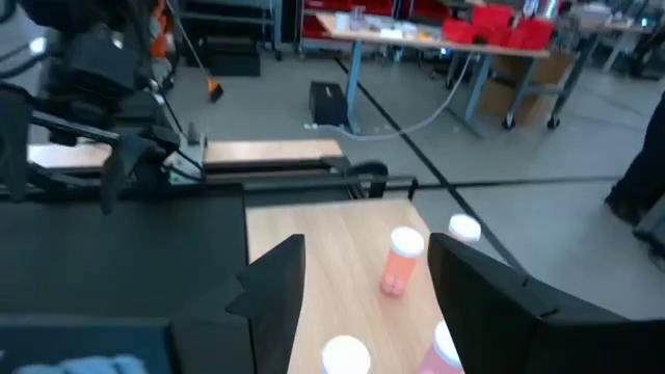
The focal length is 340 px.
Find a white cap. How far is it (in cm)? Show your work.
Position in the image: (345, 353)
Endpoints: (322, 354), (369, 354)
Size in pixels = 369 − 322 = 47 px
Real size ≈ 2.6 cm
Depth = focal length × real size ÷ size in pixels = 340 × 2.6 ÷ 47 = 18.8 cm
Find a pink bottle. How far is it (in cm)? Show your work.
Position in the image: (407, 242)
Endpoints: (387, 259), (415, 265)
Size in pixels = √((415 − 387)² + (265 − 259)²) = 29 px
Real size ≈ 2.2 cm
Depth = focal length × real size ÷ size in pixels = 340 × 2.2 ÷ 29 = 25.8 cm
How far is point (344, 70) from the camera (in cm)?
418.7
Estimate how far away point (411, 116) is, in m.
3.23
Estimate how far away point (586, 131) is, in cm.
343.2
